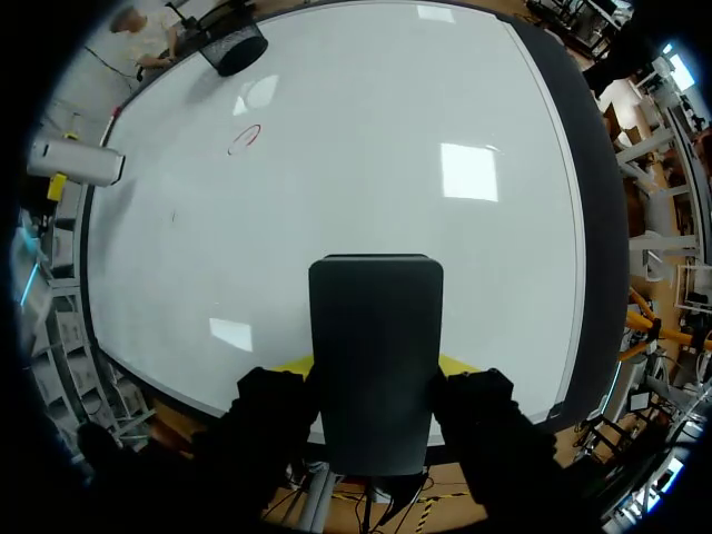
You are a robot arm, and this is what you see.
In camera coordinates, the spot at column 196, row 372 has a depth of 7.8 in.
Of the eraser at column 375, row 356 and the spot at column 317, row 431, the shallower in depth is the eraser at column 375, row 356.
Along the camera's viewing axis, the spot at column 518, row 157 is 6.7 in out.
Along the camera's viewing axis, the spot at column 282, row 126 is 7.3 in out.
Measured from the camera, the farther of the spot at column 350, row 219 and the spot at column 442, row 375 is the spot at column 350, row 219.
The spot at column 354, row 234 sits 7.2 in from the camera.
